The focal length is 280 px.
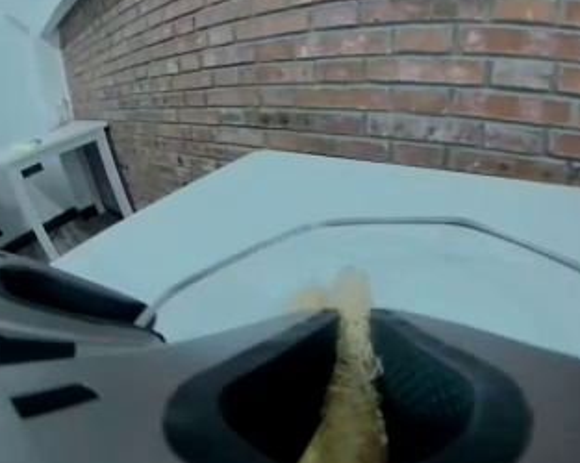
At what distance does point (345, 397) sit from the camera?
0.360 feet

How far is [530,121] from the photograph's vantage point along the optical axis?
0.344 metres

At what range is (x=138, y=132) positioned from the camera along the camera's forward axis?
1.188 metres

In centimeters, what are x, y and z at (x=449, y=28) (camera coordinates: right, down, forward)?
(26.3, -34.5, 34.3)

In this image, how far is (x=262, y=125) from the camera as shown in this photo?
0.720 m

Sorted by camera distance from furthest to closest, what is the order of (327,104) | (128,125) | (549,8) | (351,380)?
(128,125), (327,104), (549,8), (351,380)

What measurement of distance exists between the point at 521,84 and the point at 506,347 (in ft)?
1.622

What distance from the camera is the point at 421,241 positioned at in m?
0.286

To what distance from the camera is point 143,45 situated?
34.38 inches

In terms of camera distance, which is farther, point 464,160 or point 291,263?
point 464,160

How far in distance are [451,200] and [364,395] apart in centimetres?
31.4

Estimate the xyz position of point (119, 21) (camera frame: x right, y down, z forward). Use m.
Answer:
(-0.758, -0.798, 0.908)

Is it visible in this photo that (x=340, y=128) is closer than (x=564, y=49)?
No

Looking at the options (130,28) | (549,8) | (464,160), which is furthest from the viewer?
(130,28)

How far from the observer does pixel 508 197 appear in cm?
31.4

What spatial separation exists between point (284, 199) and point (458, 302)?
0.902ft

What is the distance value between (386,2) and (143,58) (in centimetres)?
93.7

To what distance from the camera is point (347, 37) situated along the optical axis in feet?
1.516

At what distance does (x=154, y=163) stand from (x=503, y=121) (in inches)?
51.30

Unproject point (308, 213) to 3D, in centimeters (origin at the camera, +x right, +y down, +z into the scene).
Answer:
(2.4, -2.3, 37.5)

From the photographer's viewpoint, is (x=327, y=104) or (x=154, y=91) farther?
(x=154, y=91)

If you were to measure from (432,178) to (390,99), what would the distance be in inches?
8.01

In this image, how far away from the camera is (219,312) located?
264 mm
